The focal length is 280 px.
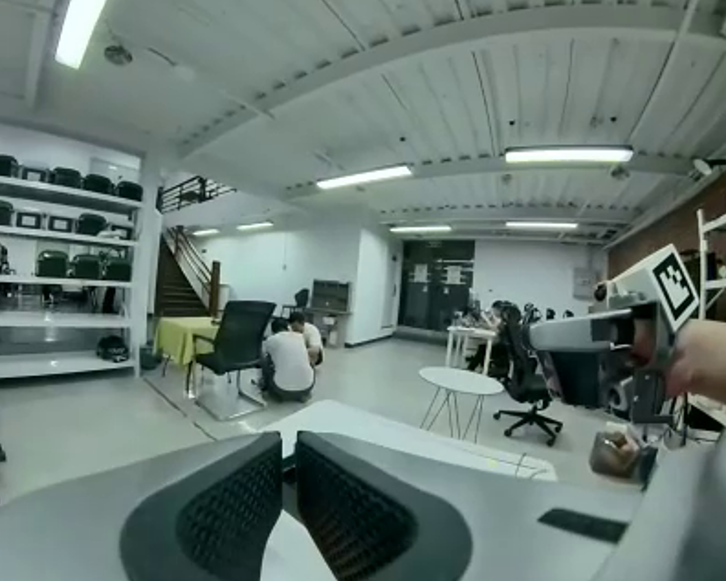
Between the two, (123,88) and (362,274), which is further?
(362,274)

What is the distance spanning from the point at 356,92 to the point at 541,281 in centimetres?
556.2

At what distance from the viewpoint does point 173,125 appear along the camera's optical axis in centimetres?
240.3

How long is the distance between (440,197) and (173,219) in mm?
5522

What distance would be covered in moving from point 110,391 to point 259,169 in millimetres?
3604

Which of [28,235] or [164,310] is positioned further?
[164,310]

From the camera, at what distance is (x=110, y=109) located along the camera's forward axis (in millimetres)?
1807

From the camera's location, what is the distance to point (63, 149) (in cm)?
365.6

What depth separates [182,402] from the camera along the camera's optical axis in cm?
199.0

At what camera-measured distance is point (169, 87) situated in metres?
1.794

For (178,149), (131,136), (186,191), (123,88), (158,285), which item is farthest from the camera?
(186,191)

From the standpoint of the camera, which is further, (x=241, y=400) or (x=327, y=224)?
(x=327, y=224)

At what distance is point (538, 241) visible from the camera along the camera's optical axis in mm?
5913

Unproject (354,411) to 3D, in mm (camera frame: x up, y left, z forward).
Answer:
(-341, 13, 757)

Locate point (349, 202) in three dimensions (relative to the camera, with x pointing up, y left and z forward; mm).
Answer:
(1729, 228, 5383)

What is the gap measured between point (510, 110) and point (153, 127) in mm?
3804

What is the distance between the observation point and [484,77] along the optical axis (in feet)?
6.544

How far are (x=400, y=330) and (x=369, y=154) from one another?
4285 millimetres

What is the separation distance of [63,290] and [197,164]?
452.8 centimetres

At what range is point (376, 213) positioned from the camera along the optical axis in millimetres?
5896

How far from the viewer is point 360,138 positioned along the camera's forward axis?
3080 millimetres

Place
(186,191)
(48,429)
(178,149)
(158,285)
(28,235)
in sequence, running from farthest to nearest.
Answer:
(186,191) > (158,285) > (178,149) > (28,235) > (48,429)

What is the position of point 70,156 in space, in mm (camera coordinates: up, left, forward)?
(3379, 6641, 3864)
